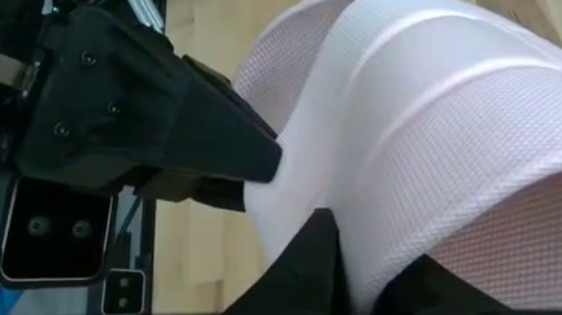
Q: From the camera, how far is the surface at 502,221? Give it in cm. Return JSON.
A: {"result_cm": 12.0}
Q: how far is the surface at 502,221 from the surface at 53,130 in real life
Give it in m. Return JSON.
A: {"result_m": 0.141}
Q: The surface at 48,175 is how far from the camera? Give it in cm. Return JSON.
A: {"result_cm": 14.0}
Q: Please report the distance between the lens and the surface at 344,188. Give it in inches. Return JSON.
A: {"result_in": 4.0}
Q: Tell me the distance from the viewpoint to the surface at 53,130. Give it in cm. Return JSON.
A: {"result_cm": 13.7}
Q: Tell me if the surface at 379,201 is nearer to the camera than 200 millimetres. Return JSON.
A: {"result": true}
